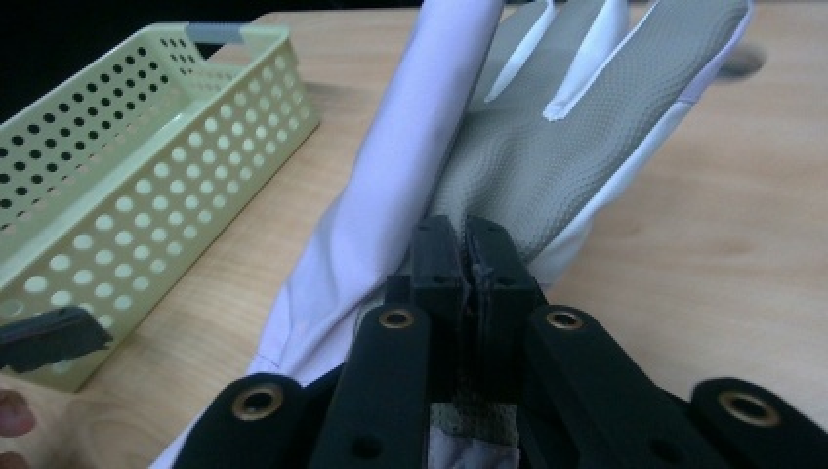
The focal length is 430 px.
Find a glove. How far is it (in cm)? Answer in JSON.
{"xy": [522, 155], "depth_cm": 12.3}
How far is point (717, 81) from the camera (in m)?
0.29
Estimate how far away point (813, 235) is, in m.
0.21
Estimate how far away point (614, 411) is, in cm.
5.1
